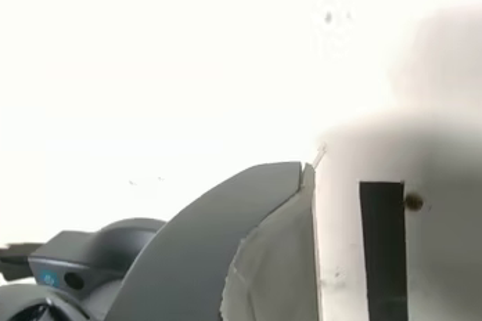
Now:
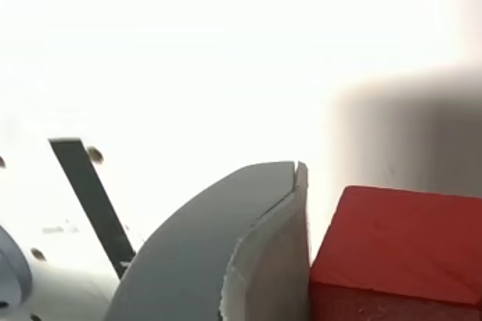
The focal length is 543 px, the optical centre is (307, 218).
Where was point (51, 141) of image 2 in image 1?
[362, 183]
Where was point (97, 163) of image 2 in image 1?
[410, 211]
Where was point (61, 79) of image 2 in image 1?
[412, 115]
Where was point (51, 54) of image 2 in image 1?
[414, 88]
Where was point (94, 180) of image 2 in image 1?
[397, 229]
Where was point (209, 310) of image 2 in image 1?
on the gripper
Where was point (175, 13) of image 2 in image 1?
out of view
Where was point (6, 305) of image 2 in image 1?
out of view
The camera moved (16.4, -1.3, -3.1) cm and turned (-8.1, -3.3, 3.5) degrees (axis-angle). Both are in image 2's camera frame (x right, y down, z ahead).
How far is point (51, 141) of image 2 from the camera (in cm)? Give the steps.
Match in image 1: (362, 183)
Lens distortion: small
Corrected for the turn = (362, 183) rotated by (8.1, 3.3, -3.5) degrees = (391, 100)
Shift in x = 391 - 51 = 340 px
Pixels from centre = 391 - 307 = 84 px
Depth = (focal length * move right - pixels from centre * move ahead) / shift = (543 * 16.4 - 84 * (-3.1)) / 340 = (8905.2 - (-260.4)) / 340 = 9165.6 / 340 = 27.0 cm
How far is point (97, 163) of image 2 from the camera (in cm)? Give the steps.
Match in image 1: (410, 211)
Lens distortion: small
Corrected for the turn = (410, 211) rotated by (8.1, 3.3, -3.5) degrees = (441, 126)
Shift in x = 441 - 97 = 344 px
Pixels from centre = 441 - 307 = 134 px
Depth = (focal length * move right - pixels from centre * move ahead) / shift = (543 * 16.4 - 134 * (-3.1)) / 344 = (8905.2 - (-415.4)) / 344 = 9320.6 / 344 = 27.1 cm
